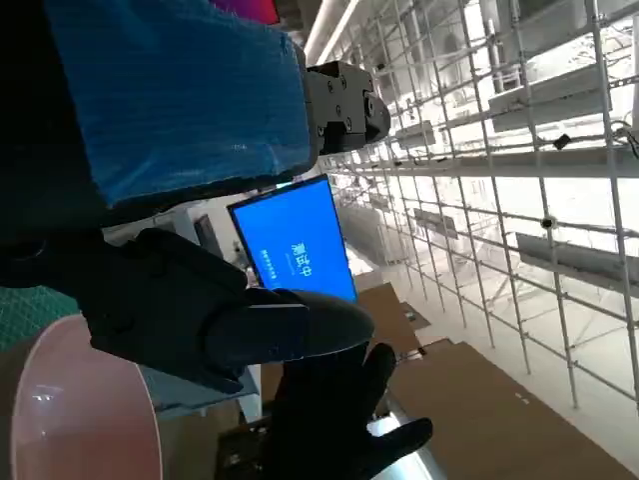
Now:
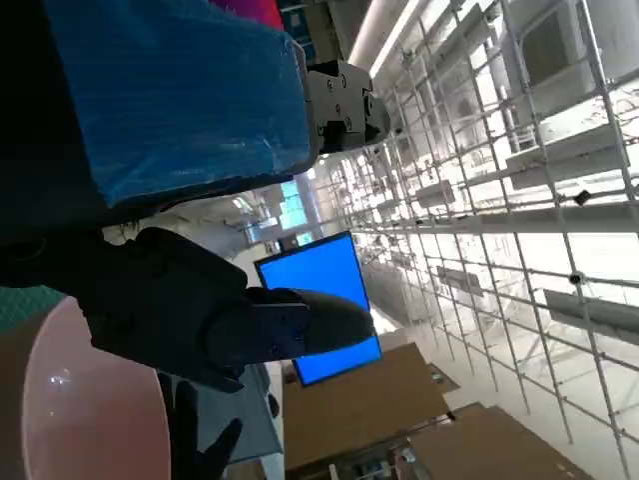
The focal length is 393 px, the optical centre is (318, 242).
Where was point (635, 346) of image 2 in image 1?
[595, 286]
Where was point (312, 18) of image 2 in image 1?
out of view
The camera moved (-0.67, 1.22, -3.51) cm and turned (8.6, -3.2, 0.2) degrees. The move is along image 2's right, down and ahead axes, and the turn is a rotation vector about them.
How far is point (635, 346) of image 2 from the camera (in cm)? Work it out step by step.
In image 1: (595, 286)
Lens distortion: small
Corrected for the turn = (595, 286) rotated by (-8.6, 3.2, -0.2) degrees = (638, 349)
Parallax in x = 638 - 635 = 3 px, too small to triangulate
Depth ≈ 286.3 cm
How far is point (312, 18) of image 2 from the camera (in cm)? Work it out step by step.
In image 1: out of view, so can't triangulate
Depth ≈ 555.3 cm
